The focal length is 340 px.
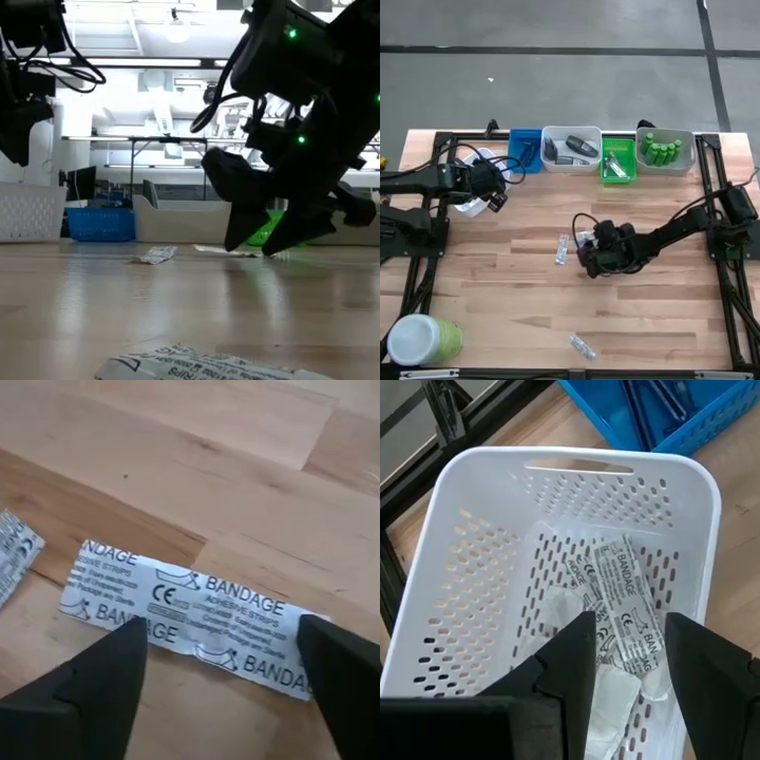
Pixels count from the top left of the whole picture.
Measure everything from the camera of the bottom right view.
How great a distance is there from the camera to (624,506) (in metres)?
0.201

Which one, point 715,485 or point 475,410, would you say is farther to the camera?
point 475,410

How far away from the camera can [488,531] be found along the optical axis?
0.746ft

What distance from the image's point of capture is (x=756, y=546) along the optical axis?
0.666 feet

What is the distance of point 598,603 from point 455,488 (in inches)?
4.18

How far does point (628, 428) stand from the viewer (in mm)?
246

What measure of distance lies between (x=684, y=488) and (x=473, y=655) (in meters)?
0.169

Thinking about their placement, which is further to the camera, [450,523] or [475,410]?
[475,410]

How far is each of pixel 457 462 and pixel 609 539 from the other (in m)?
0.099

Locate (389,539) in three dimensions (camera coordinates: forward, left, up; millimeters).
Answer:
(317, 160, 27)

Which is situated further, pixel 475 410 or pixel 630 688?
pixel 475 410

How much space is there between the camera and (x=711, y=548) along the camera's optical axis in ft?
0.426

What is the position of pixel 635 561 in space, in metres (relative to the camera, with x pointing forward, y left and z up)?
(0.212, -0.041, 0.006)

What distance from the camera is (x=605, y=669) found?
0.680 feet

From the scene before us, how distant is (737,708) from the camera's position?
0.194ft

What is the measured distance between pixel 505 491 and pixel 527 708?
0.188 m

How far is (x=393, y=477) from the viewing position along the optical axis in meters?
0.304

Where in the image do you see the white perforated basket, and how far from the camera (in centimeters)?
(470, 591), 22.1 centimeters
